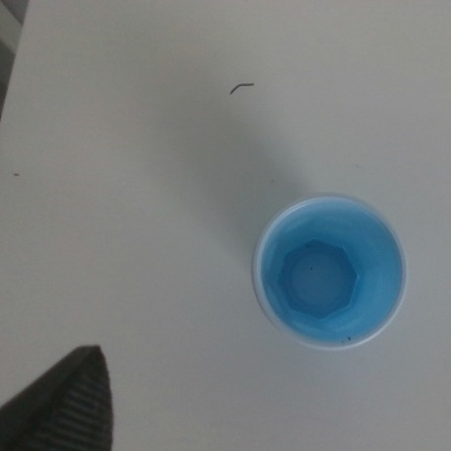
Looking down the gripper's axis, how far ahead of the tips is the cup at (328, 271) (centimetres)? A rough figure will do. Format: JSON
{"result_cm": 22}
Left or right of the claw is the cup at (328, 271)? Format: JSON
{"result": "right"}
